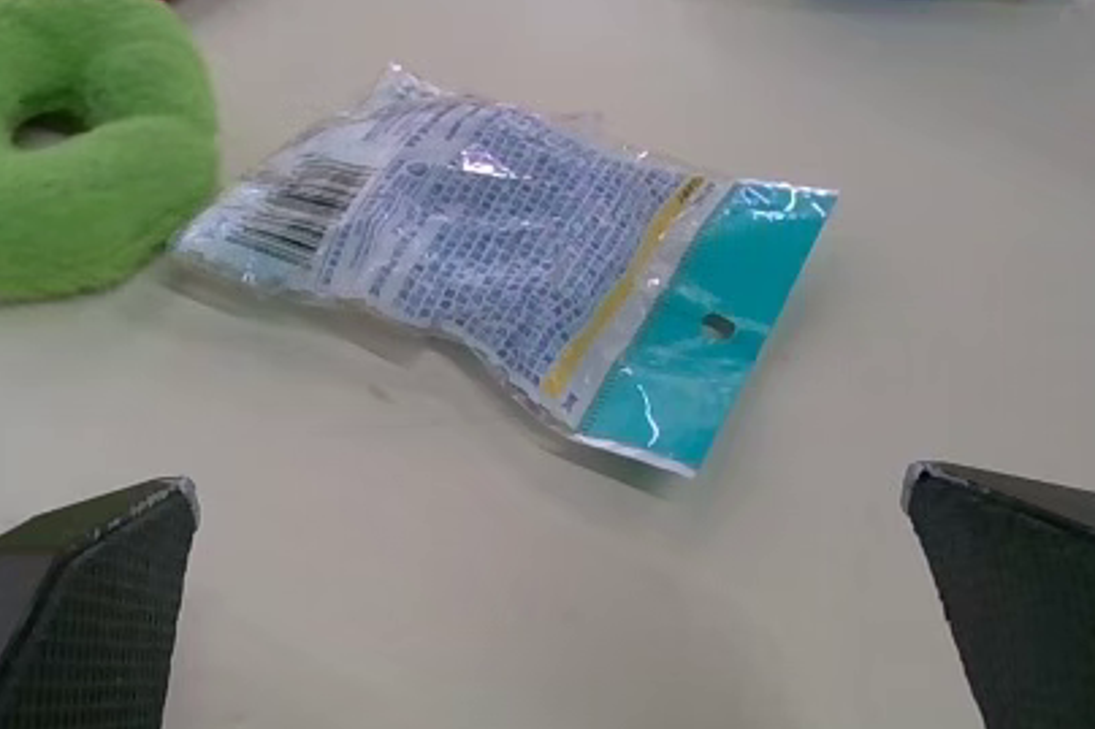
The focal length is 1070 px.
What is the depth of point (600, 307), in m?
0.176
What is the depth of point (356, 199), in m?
0.182
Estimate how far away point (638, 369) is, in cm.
16.8
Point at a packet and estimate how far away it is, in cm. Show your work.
Location: (508, 258)
Edges: (259, 176), (768, 339)
Size in the image = sqrt((768 - 259)^2 + (339 - 176)^2) = 534 px
Real size: about 9.1 cm
Distance = focal length * real size / size in the image = 1070 * 9.1 / 534 = 18.2 cm
